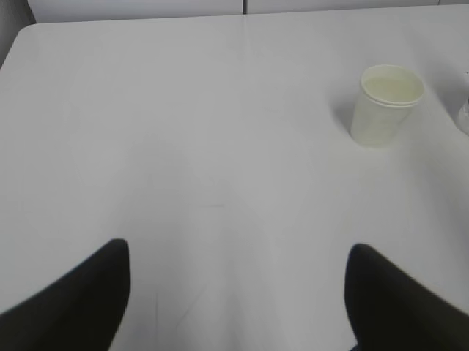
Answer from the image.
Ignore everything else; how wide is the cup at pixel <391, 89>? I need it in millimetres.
57
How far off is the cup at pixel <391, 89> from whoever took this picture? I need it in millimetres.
407
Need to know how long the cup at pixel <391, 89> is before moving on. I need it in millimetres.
96
